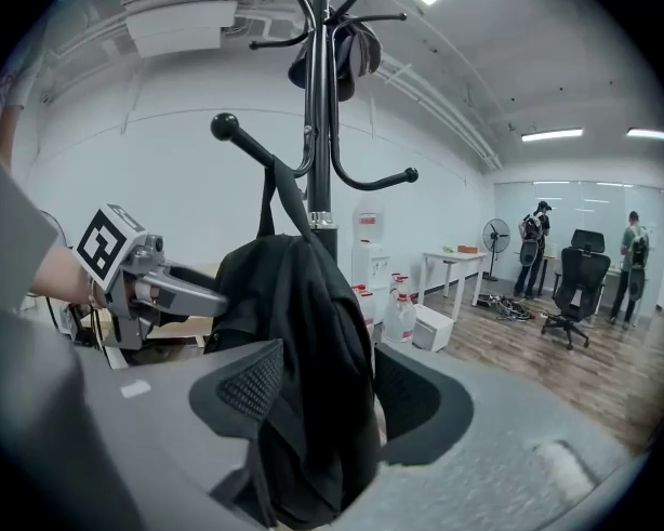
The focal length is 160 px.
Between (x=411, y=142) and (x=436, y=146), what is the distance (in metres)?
0.646

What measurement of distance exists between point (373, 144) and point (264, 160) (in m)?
1.988

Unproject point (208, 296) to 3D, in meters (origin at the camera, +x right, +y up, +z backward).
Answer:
(-0.131, -0.034, -0.147)

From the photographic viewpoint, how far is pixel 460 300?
1.491 meters

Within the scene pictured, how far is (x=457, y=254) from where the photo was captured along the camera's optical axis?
5.227 ft

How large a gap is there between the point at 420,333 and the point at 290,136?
2.044 m

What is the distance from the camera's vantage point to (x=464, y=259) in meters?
1.378

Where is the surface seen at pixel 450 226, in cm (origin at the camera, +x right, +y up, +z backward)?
(199.7, 65.4, -238.3)

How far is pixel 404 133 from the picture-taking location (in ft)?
5.611

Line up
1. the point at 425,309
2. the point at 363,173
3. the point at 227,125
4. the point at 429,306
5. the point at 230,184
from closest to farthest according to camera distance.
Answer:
the point at 227,125, the point at 230,184, the point at 425,309, the point at 363,173, the point at 429,306

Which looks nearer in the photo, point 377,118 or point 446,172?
point 377,118

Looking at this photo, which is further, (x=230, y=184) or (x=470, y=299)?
(x=470, y=299)

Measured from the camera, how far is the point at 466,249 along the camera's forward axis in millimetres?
1679

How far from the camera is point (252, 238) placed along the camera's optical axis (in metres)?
1.264

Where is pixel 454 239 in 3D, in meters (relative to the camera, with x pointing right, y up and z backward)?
(2.177, 0.459, -2.502)

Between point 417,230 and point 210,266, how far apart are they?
2.354 meters

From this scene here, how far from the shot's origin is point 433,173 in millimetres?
2028

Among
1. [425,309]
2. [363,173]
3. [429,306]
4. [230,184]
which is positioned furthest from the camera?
[429,306]

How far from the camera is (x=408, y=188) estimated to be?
73.50 inches

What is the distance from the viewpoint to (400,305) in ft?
3.779

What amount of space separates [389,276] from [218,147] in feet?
6.331

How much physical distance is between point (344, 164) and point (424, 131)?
5.413ft

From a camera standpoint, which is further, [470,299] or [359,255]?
[470,299]
